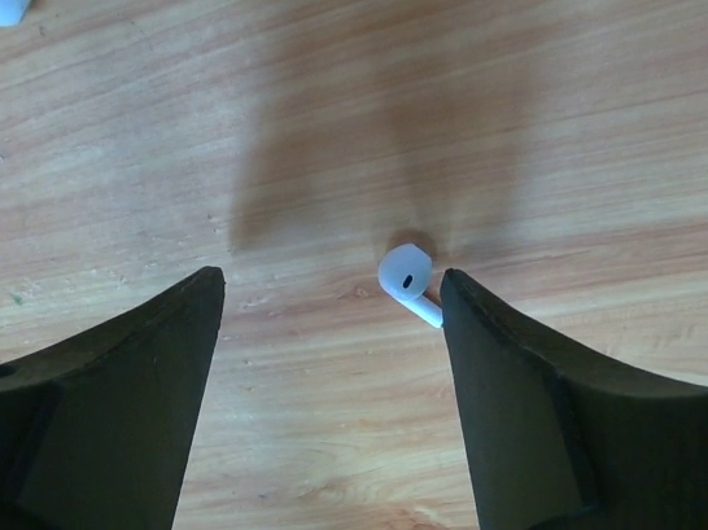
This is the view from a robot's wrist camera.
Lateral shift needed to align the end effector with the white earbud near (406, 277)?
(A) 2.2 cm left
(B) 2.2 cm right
B
